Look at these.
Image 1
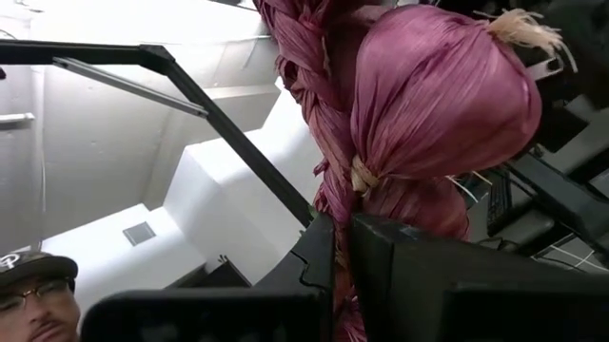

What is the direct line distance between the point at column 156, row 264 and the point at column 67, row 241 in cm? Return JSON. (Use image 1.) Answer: {"value_cm": 86}
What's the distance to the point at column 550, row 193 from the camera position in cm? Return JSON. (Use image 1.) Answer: {"value_cm": 46}
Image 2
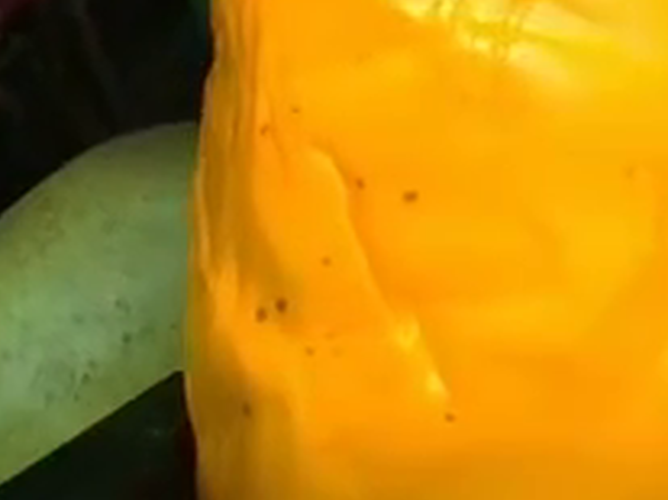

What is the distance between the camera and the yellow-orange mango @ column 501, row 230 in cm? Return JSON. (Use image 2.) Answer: {"value_cm": 8}
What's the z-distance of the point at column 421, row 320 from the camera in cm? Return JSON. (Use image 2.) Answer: {"value_cm": 8}
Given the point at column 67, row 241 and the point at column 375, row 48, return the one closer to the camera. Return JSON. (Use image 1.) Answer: {"value": "point at column 375, row 48"}
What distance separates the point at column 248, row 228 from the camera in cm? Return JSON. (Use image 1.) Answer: {"value_cm": 292}
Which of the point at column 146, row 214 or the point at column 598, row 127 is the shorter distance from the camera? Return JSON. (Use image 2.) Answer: {"value": "point at column 598, row 127"}
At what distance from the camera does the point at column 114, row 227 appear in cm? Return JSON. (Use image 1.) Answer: {"value_cm": 322}
